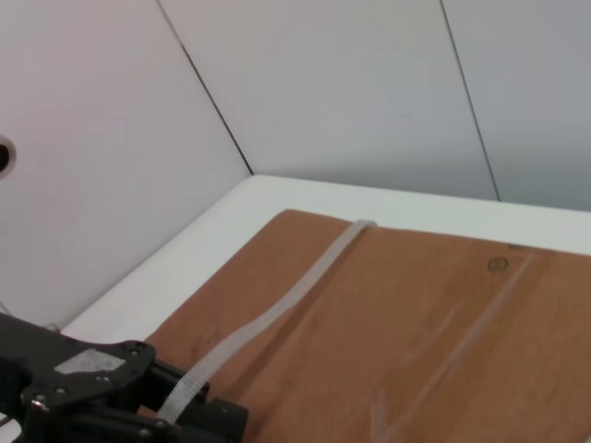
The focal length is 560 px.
Q: How much depth separates the spot at pixel x=438, y=43 from the spot at pixel x=339, y=146? Reply in plain English.
A: The additional distance from the camera to the spot at pixel x=339, y=146, beyond the spot at pixel x=438, y=43, is 8 inches.
Q: Tell me how far into the scene the spot at pixel x=184, y=283 sits, measured from the camera. Reply in plain English.
A: From the lens, the spot at pixel x=184, y=283 is about 29 inches away.
Q: At what distance from the camera does the spot at pixel x=91, y=52 appear? Reply in plain English.
A: The spot at pixel x=91, y=52 lies at roughly 31 inches from the camera.
